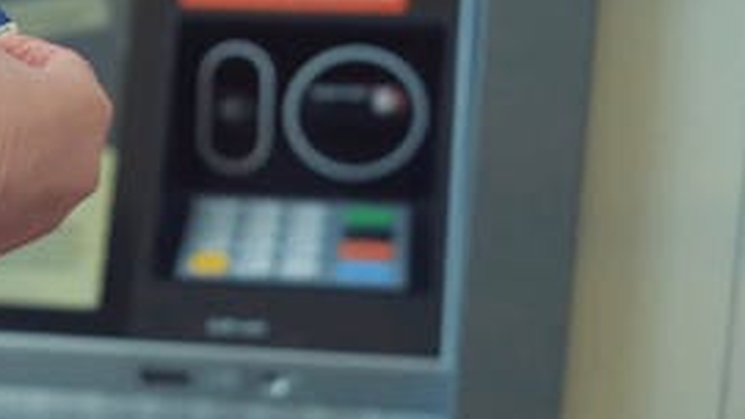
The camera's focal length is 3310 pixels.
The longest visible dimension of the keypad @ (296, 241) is 12 cm.
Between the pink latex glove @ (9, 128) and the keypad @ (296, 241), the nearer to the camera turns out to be the pink latex glove.
